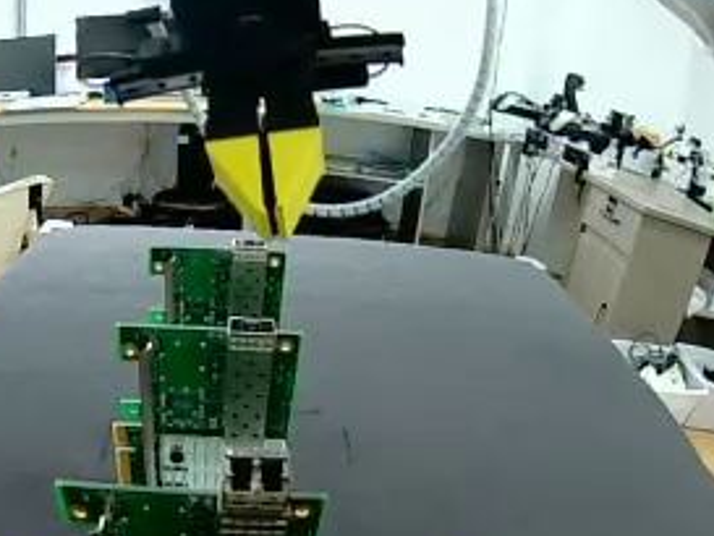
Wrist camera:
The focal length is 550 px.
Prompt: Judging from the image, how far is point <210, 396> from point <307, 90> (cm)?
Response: Approx. 13.7 centimeters.

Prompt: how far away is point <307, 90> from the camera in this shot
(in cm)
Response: Approx. 23.4 centimeters.

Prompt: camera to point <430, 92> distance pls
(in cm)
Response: Approx. 296.2 centimeters.

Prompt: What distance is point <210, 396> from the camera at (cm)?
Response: Approx. 18.9 centimeters.

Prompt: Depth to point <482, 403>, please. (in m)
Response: Approx. 0.436 meters.

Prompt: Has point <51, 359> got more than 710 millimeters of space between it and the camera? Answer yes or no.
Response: No.

